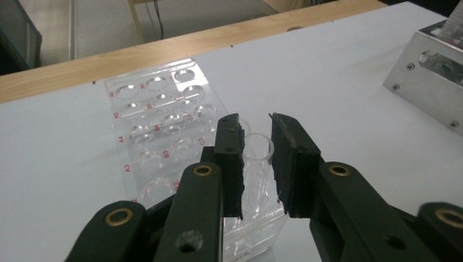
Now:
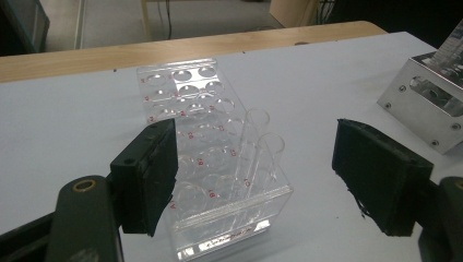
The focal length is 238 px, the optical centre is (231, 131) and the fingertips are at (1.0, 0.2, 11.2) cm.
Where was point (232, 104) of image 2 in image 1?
[214, 110]
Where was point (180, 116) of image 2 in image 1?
[154, 131]
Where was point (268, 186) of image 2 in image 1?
[260, 206]
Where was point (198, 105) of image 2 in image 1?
[176, 115]
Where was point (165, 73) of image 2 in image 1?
[137, 82]
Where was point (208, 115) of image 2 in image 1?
[186, 126]
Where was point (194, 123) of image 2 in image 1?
[171, 139]
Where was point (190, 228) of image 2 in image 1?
out of view
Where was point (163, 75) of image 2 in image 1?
[135, 85]
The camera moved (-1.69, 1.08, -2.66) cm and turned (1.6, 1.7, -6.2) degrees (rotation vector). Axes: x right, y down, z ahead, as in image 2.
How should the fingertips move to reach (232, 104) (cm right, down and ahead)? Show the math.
Match in image 1: (214, 110)
Lens distortion: small
Without the rotation = (214, 110) rotated by (-1.6, -1.7, 6.2) degrees = (209, 115)
Shift in x = 209 - 232 = -23 px
Pixels from centre = 209 - 231 = -22 px
Depth = (focal length * move right - pixels from centre * move ahead) / shift = (238 * (-1.69) - (-22) * (-2.66)) / (-23) = (-402.22 - 58.52) / (-23) = -460.74 / (-23) = 20.0 cm
Right of the camera = (x - centre x) * depth / focal length = (232 - 231) * 20.0 / 238 = 0.1 cm
Down from the camera = (y - centre y) * depth / focal length = (104 - 131) * 20.0 / 238 = -2.3 cm
From the fingertips = (right, down, depth) - fingertips = (0.1, -2.3, 20.0) - (1.0, 0.2, 11.2) = (-0.9, -2.5, 8.8) cm
Would the fingertips close on that exact spot? no
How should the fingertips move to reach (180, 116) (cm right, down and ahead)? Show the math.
Match in image 1: (154, 131)
Lens distortion: small
Without the rotation = (154, 131) rotated by (-1.6, -1.7, 6.2) degrees = (146, 129)
Shift in x = 146 - 180 = -34 px
Pixels from centre = 146 - 231 = -85 px
Depth = (focal length * move right - pixels from centre * move ahead) / shift = (238 * (-1.69) - (-85) * (-2.66)) / (-34) = (-402.22 - 226.1) / (-34) = -628.32 / (-34) = 18.5 cm
Right of the camera = (x - centre x) * depth / focal length = (180 - 231) * 18.5 / 238 = -4.0 cm
Down from the camera = (y - centre y) * depth / focal length = (116 - 131) * 18.5 / 238 = -1.2 cm
From the fingertips = (right, down, depth) - fingertips = (-4.0, -1.2, 18.5) - (1.0, 0.2, 11.2) = (-5.0, -1.4, 7.3) cm
Would the fingertips close on that exact spot? no
